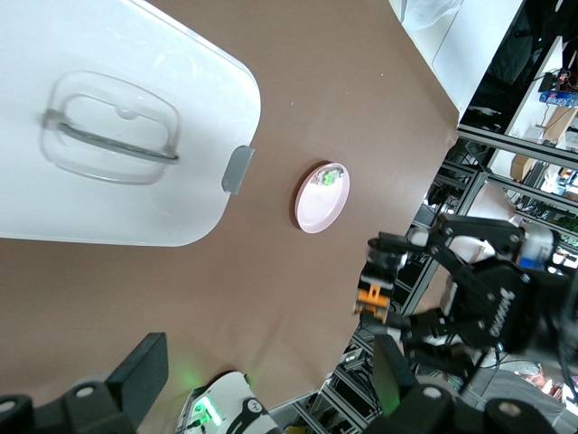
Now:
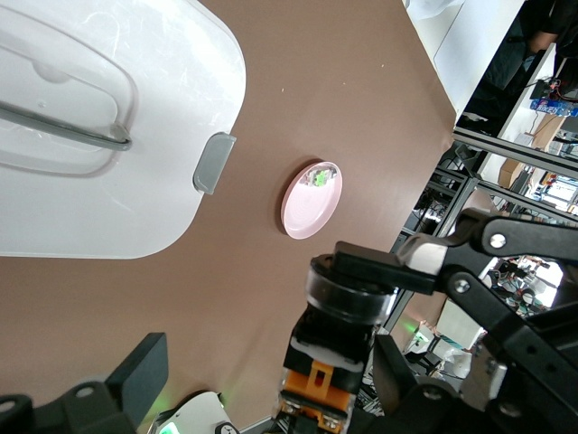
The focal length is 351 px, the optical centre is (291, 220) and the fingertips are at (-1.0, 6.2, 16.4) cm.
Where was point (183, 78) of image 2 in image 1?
[214, 107]
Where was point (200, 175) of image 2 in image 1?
[228, 180]
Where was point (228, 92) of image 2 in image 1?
[247, 114]
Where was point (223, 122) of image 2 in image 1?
[244, 137]
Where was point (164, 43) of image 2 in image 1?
[200, 84]
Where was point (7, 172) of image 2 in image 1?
[96, 182]
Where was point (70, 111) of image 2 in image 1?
[137, 138]
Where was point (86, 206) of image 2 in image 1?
[144, 206]
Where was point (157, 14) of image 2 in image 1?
[195, 65]
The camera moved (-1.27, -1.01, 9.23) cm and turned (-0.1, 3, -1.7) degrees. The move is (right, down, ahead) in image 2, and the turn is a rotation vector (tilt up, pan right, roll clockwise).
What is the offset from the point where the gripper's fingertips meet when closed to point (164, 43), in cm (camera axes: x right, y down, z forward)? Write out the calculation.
In image 1: (200, 84)
Lens distortion: small
Corrected for the turn = (200, 84) rotated by (0.1, -3, 1.7) degrees = (184, 78)
Shift in y = 78 - 43 = 35 px
Pixels from centre = 78 - 220 = -142 px
Depth = (focal length × move down - pixels from centre × move ahead) / shift = (351 × (-1.01) - (-142) × 9.23) / 35 = (-354.51 - (-1310.66)) / 35 = 956.15 / 35 = 27.3 cm
Right of the camera ≈ -10.0 cm
Down from the camera ≈ -13.9 cm
From the fingertips = (right, down, depth) - fingertips = (-10.0, -13.9, 27.3) - (-1.0, 6.2, 16.4) = (-9.0, -20.1, 10.9) cm
Between the fingers? no
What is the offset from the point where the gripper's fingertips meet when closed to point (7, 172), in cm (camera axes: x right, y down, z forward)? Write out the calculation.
In image 1: (96, 182)
Lens distortion: small
Corrected for the turn = (96, 182) rotated by (0.1, -3, 1.7) degrees = (72, 174)
Shift in x = 72 - 7 = 65 px
Pixels from centre = 72 - 291 = -219 px
Depth = (focal length × move right - pixels from centre × move ahead) / shift = (351 × (-1.27) - (-219) × 9.23) / 65 = (-445.77 - (-2021.37)) / 65 = 1575.6 / 65 = 24.2 cm
Right of the camera ≈ -19.8 cm
Down from the camera ≈ -3.4 cm
From the fingertips = (right, down, depth) - fingertips = (-19.8, -3.4, 24.2) - (-1.0, 6.2, 16.4) = (-18.8, -9.6, 7.8) cm
Between the fingers? no
